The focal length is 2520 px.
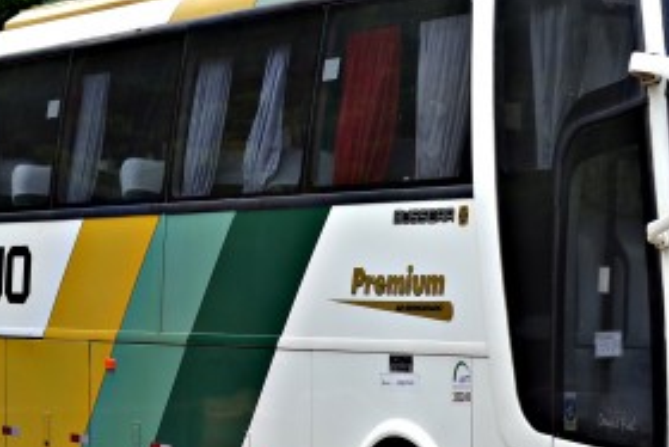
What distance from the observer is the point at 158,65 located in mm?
14934

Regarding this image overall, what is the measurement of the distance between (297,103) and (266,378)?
1458mm

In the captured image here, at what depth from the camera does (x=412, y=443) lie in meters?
12.1

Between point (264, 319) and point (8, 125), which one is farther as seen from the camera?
point (8, 125)

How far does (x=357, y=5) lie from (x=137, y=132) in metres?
2.49

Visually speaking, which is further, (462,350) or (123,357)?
(123,357)

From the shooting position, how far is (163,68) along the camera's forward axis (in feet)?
48.8

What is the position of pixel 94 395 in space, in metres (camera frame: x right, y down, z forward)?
(-1.44, 1.03, 15.24)

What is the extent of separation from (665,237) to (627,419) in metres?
0.82

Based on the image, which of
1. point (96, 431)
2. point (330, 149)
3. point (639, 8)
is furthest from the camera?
point (96, 431)

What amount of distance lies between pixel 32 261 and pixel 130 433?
1812 millimetres

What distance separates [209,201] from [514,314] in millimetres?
3148

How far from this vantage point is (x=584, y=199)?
10.9 meters

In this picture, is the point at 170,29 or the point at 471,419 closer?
the point at 471,419

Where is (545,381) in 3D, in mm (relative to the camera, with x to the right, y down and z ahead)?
(928, 693, 11030)

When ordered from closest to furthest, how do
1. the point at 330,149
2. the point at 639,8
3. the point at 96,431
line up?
the point at 639,8 → the point at 330,149 → the point at 96,431

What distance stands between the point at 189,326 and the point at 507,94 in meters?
3.27

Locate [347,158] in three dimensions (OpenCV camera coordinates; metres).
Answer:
(0.07, -0.33, 12.72)

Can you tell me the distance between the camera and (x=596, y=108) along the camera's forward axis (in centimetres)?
1086

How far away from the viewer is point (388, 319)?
12.3 metres

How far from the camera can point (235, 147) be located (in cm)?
1386

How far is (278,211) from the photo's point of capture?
1325 cm

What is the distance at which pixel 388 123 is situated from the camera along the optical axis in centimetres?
1245
